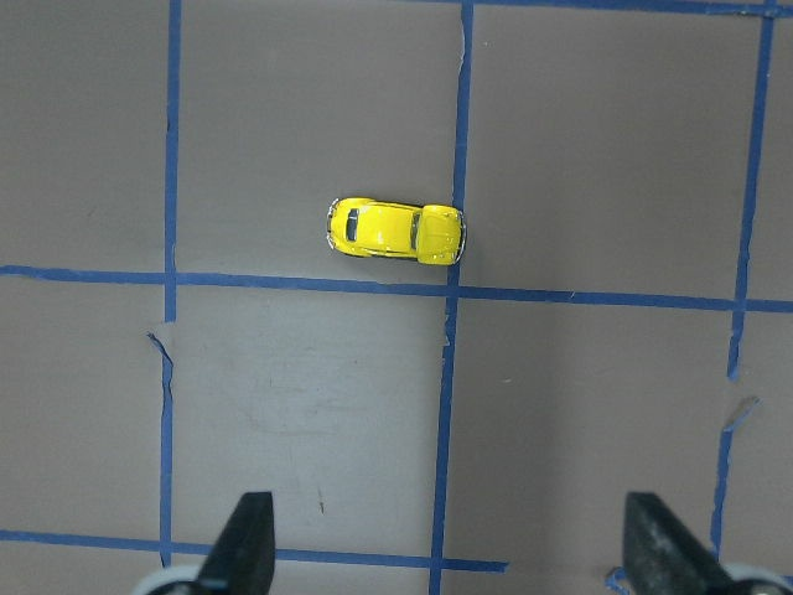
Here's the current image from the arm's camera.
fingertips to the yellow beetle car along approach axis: 29.4 cm
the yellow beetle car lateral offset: 4.2 cm to the left
